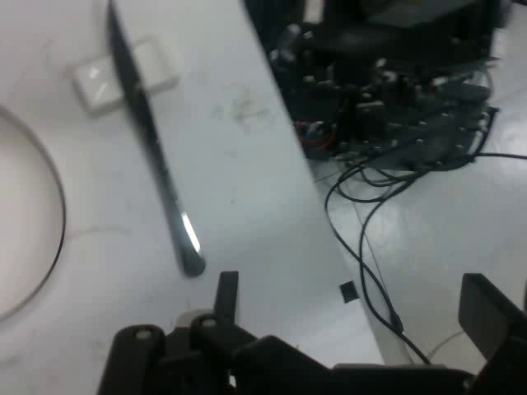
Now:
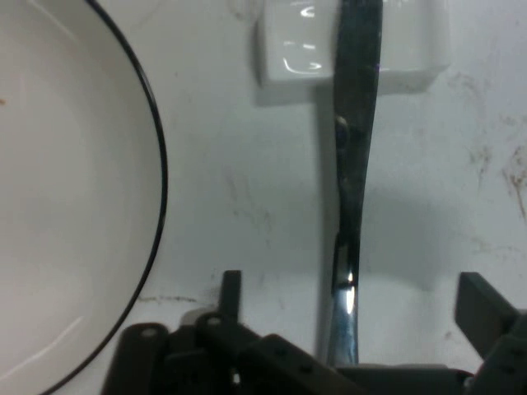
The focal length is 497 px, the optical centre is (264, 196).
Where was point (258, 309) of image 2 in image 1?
[130, 221]
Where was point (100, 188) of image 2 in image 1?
[23, 186]
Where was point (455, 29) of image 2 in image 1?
[182, 48]
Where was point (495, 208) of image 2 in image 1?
[232, 133]
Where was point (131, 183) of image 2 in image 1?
[39, 179]
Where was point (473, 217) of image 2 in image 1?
[223, 141]
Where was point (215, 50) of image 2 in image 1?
[58, 95]
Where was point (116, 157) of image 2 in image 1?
[25, 168]
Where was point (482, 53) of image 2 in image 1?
[200, 57]
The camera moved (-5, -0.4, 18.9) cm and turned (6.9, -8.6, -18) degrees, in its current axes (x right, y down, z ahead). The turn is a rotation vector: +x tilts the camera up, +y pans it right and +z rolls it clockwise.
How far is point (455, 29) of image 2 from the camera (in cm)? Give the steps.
Same point in image 1: (182, 48)
Lens distortion: small
With the camera's turn undone = (182, 48) rotated by (-6.9, 8.6, 18) degrees = (296, 105)
Disparity in x = 296 - 455 = -159 px
Pixels from centre = 296 - 264 = 32 px
Depth = (focal length · move right - pixels from centre · move ahead) / disparity = (497 · (-5) - 32 · 18.9) / (-159) = (-2485 - 604.8) / (-159) = -3089.8 / (-159) = 19.4 cm
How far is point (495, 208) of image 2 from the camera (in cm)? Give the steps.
Same point in image 1: (232, 133)
Lens distortion: small
With the camera's turn undone = (232, 133) rotated by (-6.9, 8.6, 18) degrees = (317, 197)
Disparity in x = 317 - 495 = -178 px
Pixels from centre = 317 - 264 = 53 px
Depth = (focal length · move right - pixels from centre · move ahead) / disparity = (497 · (-5) - 53 · 18.9) / (-178) = (-2485 - 1001.7) / (-178) = -3486.7 / (-178) = 19.6 cm
